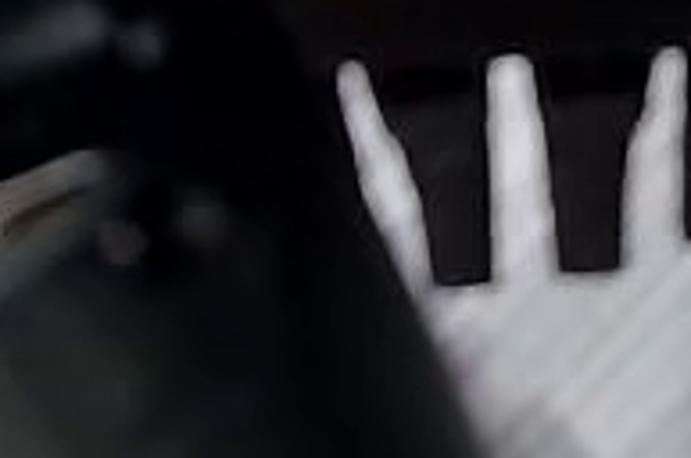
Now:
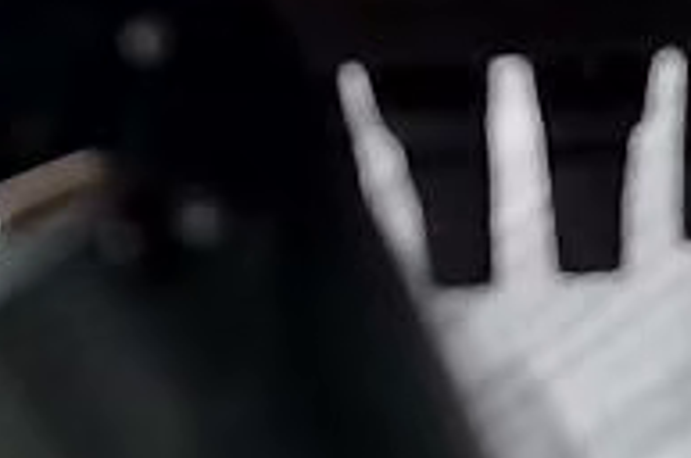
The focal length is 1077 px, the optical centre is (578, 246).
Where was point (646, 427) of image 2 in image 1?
[675, 447]
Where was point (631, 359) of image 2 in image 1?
[651, 383]
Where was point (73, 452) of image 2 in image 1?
on the gripper
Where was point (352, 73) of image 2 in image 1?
on the gripper
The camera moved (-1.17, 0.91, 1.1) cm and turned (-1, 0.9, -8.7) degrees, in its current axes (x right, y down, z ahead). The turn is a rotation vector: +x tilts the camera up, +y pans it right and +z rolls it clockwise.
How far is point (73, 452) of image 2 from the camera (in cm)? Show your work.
Match in image 1: it moves with the camera, so can't triangulate
Depth by eye: about 7.7 cm
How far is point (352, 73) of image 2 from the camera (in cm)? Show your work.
Match in image 1: it moves with the camera, so can't triangulate
Depth by eye: about 9.0 cm
